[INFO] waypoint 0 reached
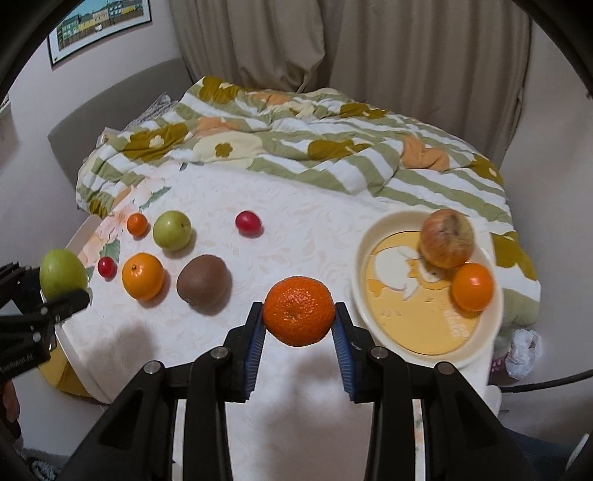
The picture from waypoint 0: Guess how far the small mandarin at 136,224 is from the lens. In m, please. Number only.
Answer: 0.282
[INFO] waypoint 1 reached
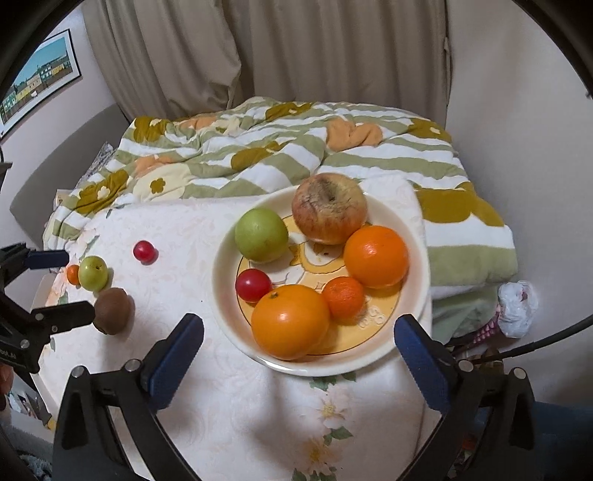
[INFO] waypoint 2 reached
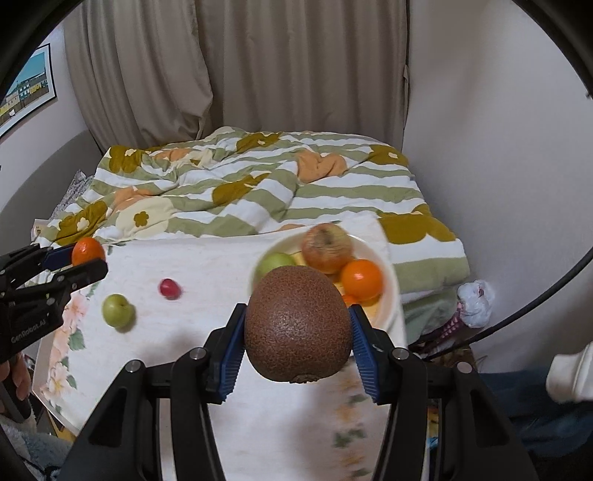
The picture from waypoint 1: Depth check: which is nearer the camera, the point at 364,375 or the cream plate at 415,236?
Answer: point at 364,375
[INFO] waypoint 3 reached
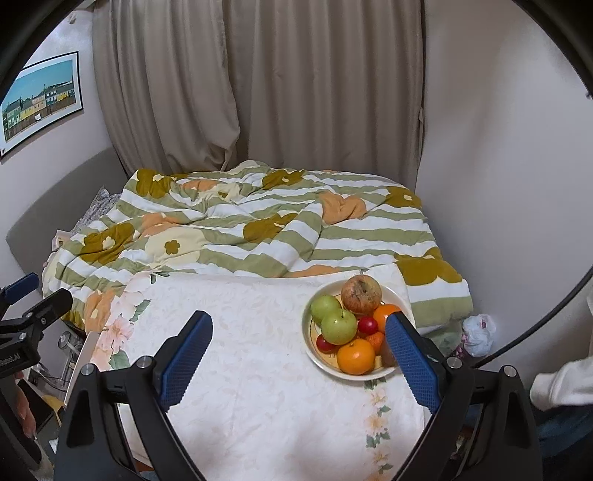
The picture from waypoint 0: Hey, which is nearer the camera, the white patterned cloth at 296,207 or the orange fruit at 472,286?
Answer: orange fruit
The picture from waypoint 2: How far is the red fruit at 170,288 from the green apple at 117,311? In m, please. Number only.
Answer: 0.097
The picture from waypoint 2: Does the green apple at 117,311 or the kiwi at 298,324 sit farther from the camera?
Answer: green apple
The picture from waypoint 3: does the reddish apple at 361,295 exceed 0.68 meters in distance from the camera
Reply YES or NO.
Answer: NO
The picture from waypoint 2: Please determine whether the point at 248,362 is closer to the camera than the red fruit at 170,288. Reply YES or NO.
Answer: YES
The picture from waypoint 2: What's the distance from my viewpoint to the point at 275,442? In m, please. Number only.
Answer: 0.189
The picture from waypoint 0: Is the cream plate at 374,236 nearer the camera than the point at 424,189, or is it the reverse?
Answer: cream plate at 374,236
